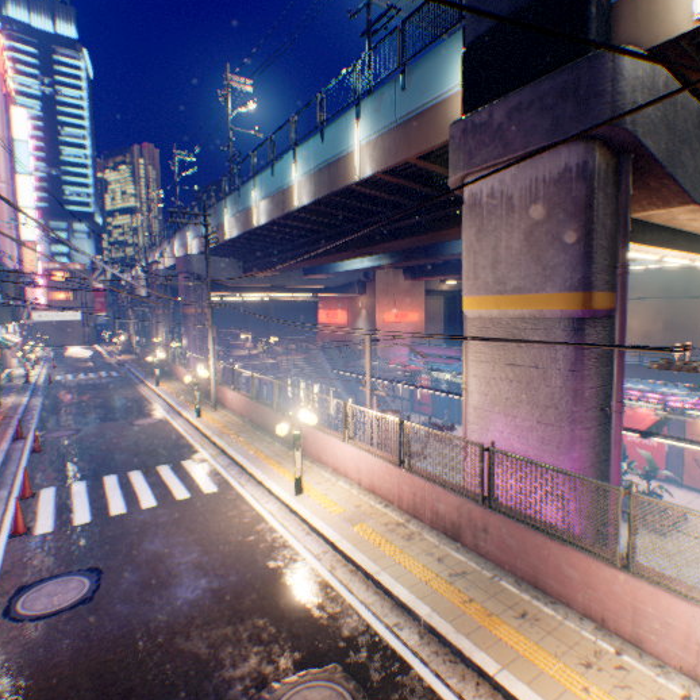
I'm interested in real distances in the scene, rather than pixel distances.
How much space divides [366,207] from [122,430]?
14.2 m

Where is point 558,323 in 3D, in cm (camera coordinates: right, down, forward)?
(415, -53, 826)

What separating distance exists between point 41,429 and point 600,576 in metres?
22.0

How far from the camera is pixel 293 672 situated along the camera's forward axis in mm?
6132

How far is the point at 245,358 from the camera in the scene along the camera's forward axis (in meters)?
43.6

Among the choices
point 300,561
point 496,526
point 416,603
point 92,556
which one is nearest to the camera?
point 416,603

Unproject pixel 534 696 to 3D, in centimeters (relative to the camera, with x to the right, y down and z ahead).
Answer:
(230, 430, 524)

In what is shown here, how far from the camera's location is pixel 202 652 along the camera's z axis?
6618 millimetres

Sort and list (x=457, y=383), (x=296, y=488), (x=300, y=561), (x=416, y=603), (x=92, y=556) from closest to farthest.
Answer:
(x=416, y=603) → (x=300, y=561) → (x=92, y=556) → (x=296, y=488) → (x=457, y=383)

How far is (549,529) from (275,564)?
17.3ft

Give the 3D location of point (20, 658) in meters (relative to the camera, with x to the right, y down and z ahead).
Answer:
(-4.77, 4.51, 6.73)

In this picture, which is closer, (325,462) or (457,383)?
(325,462)

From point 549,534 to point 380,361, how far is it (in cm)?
2565

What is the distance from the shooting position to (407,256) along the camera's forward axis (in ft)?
87.6

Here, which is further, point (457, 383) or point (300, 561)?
point (457, 383)

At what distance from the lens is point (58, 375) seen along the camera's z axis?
123 ft

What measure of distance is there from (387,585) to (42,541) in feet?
25.8

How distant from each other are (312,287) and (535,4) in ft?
107

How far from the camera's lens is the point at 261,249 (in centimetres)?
3063

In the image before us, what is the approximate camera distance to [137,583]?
8.40 meters

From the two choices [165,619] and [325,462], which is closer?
[165,619]

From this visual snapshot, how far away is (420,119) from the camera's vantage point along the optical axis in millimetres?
12233

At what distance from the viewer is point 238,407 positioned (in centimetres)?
2049
